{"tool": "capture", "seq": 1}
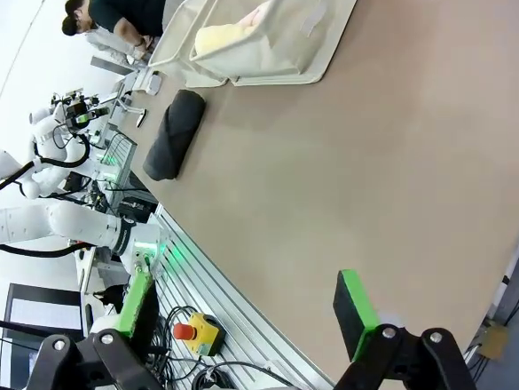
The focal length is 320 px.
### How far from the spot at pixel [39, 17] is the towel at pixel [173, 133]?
488.2 centimeters

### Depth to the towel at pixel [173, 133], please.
70.9 centimeters

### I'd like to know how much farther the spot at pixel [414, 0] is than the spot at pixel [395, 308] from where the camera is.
6.8 centimeters

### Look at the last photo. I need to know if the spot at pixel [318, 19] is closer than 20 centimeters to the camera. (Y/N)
N

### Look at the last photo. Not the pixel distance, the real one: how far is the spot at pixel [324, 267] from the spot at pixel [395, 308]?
9.9 centimeters

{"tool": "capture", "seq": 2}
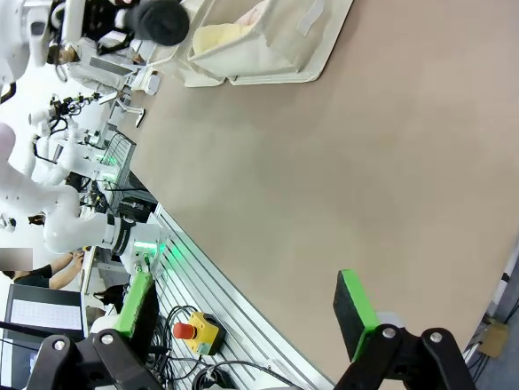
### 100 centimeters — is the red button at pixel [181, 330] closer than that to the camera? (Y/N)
Y

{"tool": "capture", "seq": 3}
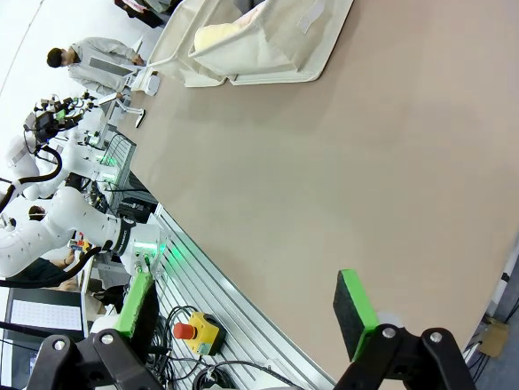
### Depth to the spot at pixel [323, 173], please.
39.0 centimeters

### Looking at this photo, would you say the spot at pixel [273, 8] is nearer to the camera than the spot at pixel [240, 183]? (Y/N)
Y

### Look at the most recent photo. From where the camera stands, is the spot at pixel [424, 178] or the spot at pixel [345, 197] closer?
the spot at pixel [424, 178]

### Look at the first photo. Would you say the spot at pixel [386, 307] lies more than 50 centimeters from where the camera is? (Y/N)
N

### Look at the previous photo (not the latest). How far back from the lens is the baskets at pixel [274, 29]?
38.3 centimeters

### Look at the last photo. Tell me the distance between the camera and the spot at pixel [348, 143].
37.2 centimeters

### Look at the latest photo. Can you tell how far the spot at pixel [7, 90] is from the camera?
351.6 centimeters

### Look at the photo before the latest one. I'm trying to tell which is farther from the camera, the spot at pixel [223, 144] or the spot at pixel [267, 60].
the spot at pixel [223, 144]

